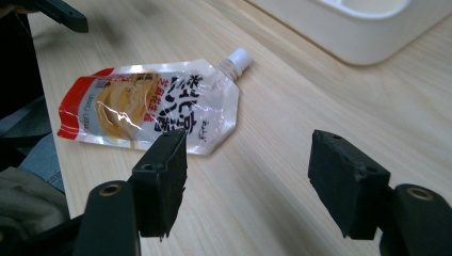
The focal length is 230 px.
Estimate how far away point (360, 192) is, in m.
0.068
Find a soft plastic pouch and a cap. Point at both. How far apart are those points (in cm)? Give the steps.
Soft plastic pouch: pixel (130, 102), depth ≈ 19.6 cm
Cap: pixel (239, 58), depth ≈ 19.5 cm
Difference in the image plane ≈ 10.0 cm
Depth difference = 19.6 − 19.5 = 0.1 cm
Total distance = √(difference in the image plane² + depth difference²) = √(10.0² + 0.1²) = 10.0 cm
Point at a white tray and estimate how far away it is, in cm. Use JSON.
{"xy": [361, 29], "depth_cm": 14.1}
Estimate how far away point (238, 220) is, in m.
0.147
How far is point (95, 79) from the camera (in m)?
0.216
